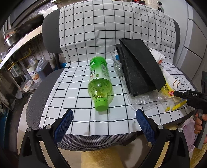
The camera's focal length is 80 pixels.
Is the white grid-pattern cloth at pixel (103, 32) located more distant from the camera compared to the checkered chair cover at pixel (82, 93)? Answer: yes
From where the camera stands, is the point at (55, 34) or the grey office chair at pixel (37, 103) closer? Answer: the grey office chair at pixel (37, 103)
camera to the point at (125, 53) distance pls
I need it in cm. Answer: about 18.7 cm
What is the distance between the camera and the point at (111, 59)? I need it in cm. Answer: about 39.4 cm
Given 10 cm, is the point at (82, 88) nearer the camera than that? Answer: no
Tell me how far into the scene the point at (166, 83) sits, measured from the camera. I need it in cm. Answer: about 24.8 cm
